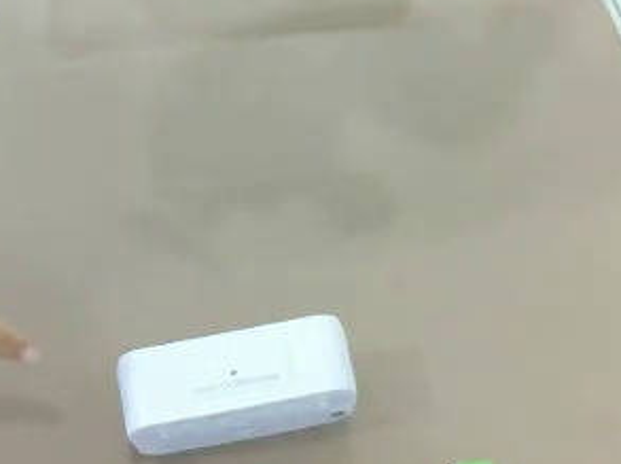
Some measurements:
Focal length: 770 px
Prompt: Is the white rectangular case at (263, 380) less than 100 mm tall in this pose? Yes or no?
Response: yes

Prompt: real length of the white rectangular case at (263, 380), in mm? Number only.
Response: 130

